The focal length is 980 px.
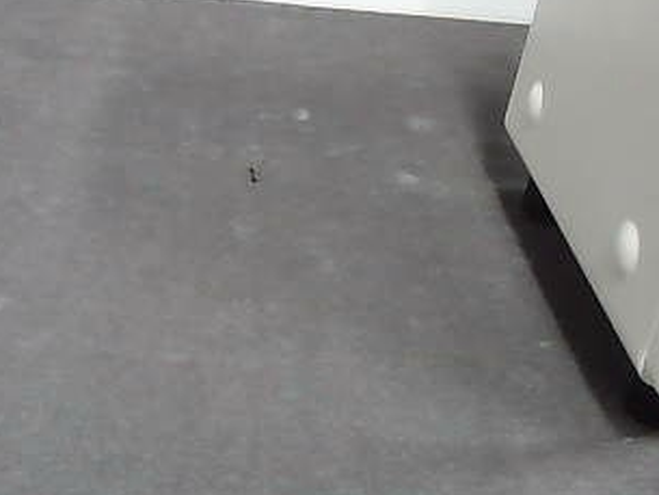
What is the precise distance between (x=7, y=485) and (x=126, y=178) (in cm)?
20.7

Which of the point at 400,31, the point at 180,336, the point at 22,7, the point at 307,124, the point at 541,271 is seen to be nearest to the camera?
the point at 180,336

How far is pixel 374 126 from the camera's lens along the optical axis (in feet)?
1.802

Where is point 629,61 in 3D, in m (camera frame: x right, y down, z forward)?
(0.102, -0.063, 0.357)

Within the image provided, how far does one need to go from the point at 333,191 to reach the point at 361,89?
0.137m

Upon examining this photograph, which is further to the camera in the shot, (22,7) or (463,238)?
(22,7)

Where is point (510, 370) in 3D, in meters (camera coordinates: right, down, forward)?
(0.066, 0.045, 0.368)

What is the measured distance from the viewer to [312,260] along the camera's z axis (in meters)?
0.416

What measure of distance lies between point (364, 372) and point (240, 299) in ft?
0.201

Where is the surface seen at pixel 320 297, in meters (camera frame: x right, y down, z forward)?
(-0.003, 0.020, 0.392)

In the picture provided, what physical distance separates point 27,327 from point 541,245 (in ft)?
0.766

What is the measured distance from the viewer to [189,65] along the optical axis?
59.6 centimetres

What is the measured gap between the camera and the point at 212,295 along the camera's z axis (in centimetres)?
38.2

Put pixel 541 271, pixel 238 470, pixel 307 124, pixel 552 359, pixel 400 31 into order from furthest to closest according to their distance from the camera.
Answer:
pixel 400 31, pixel 307 124, pixel 541 271, pixel 552 359, pixel 238 470

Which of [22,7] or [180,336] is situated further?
[22,7]

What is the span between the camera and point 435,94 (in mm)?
603

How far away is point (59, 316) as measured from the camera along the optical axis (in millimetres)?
355

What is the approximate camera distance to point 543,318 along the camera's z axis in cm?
40.3

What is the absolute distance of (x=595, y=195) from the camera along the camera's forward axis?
373 millimetres

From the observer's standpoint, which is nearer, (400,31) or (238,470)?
(238,470)

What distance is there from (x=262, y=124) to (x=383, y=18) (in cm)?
22.3

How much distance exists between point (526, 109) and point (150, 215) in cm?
17.5

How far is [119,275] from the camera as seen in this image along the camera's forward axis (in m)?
0.384
